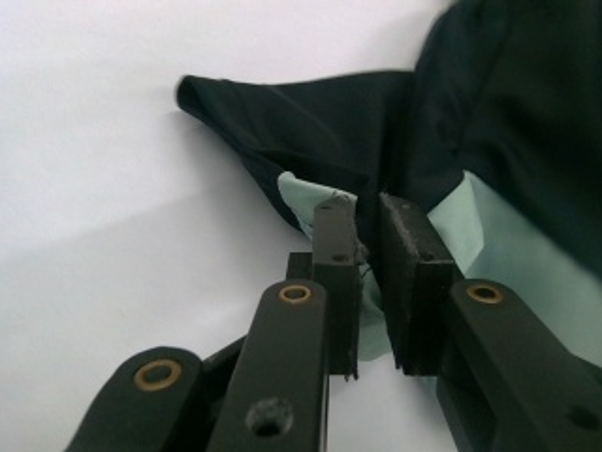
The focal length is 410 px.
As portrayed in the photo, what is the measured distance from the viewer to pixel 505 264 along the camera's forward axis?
0.516 feet

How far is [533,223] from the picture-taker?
0.163 m

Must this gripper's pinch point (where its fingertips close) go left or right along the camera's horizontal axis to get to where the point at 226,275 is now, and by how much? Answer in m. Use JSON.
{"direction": "left", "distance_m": 0.040}

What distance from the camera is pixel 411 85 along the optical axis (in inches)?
6.66

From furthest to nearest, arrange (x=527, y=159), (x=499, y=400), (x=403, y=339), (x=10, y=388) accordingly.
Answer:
1. (x=527, y=159)
2. (x=10, y=388)
3. (x=403, y=339)
4. (x=499, y=400)

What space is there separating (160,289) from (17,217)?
1.92 inches

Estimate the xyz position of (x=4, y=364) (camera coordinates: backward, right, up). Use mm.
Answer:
(-116, -82, -38)

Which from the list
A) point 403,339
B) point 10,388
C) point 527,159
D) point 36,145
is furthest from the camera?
point 527,159

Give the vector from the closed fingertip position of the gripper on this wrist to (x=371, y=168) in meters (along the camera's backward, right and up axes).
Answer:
(-0.029, 0.009, 0.026)

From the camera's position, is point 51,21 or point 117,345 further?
point 51,21

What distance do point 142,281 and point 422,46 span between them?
156 millimetres

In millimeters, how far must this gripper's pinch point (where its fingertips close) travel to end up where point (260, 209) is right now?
44

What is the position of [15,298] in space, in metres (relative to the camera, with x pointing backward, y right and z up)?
(-0.121, -0.083, -0.021)

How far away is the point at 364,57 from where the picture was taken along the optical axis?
0.579 ft

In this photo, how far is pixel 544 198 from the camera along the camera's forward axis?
165 millimetres

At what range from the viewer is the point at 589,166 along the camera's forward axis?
0.554 ft

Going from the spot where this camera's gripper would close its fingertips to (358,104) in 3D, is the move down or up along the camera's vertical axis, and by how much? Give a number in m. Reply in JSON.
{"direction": "up", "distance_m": 0.054}

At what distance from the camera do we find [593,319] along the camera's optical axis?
0.506 feet

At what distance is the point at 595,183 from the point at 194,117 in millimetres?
167

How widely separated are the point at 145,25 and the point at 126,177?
0.212 feet

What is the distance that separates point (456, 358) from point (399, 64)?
5.67 inches

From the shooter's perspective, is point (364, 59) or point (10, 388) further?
point (364, 59)

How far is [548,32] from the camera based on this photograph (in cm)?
18.5

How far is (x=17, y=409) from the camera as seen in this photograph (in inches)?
4.44

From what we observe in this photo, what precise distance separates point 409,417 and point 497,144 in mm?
115

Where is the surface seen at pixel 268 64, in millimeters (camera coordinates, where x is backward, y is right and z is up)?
(-165, -13, 65)

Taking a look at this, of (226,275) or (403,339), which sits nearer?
(403,339)
